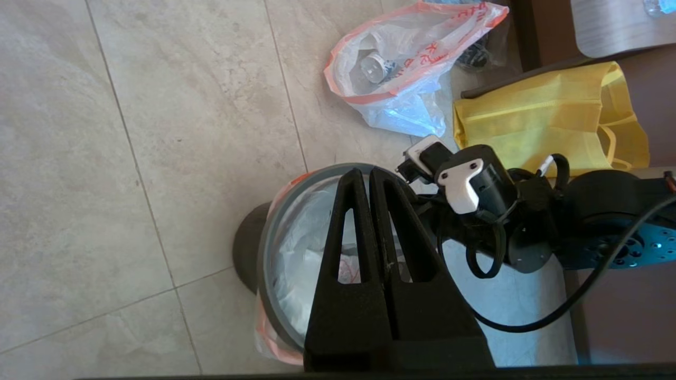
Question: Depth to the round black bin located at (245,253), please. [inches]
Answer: Approximately 24.9 inches.

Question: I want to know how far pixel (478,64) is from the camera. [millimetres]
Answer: Pixel (478,64) sits about 947 millimetres away.

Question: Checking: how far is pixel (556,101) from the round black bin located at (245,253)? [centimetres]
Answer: I get 72.0 centimetres.

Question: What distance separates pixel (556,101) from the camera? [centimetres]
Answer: That's 73.2 centimetres.

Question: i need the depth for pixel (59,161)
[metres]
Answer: Depth: 0.537 metres.

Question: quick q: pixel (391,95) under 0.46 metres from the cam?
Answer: no

